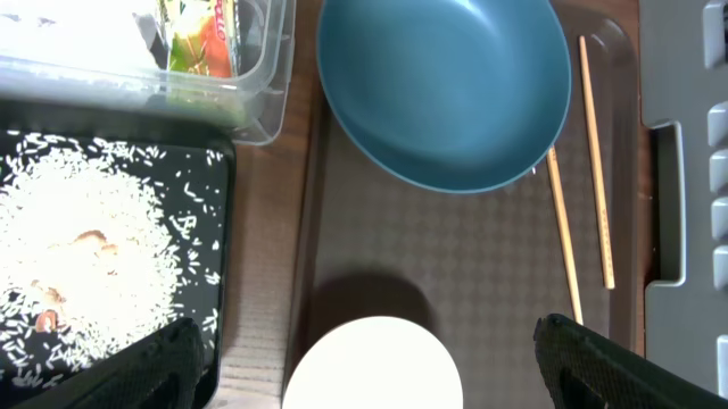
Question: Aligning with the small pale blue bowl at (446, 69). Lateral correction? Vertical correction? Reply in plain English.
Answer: Just 69 mm right and 37 mm up.

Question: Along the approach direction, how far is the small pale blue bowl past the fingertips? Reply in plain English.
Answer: Approximately 268 mm.

